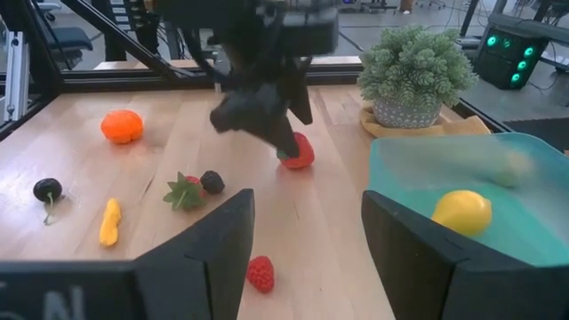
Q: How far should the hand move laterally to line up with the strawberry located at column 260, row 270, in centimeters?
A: left: 3.0 cm
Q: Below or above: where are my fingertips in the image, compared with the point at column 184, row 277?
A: above
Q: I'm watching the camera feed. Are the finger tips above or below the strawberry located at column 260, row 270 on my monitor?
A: above
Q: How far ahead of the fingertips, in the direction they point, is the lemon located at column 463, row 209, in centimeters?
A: 13.0 cm
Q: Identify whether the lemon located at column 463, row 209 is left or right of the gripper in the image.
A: right
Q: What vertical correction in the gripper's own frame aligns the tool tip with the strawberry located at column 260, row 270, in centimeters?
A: down: 10.8 cm
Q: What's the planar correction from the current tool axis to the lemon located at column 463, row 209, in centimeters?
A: right: 15.2 cm, down: 7.8 cm
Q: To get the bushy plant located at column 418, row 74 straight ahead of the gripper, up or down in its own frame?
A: up
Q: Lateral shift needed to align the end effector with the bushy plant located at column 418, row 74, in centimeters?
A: right: 15.5 cm
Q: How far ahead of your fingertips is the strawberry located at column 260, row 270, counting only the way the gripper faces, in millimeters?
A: 87 mm
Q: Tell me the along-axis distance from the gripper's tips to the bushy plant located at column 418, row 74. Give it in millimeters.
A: 272 mm
